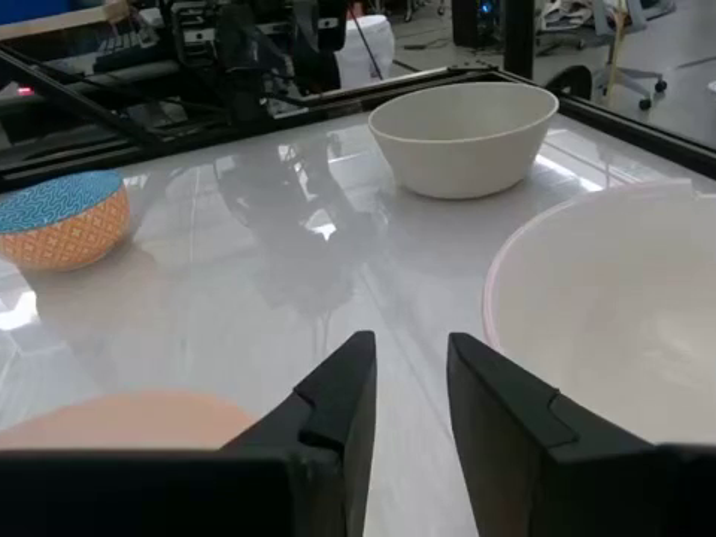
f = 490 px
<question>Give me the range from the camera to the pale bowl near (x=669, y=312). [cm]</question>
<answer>23.8 cm</answer>
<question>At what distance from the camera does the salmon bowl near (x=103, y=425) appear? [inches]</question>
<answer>10.0 in</answer>
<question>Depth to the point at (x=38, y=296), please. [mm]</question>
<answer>372 mm</answer>
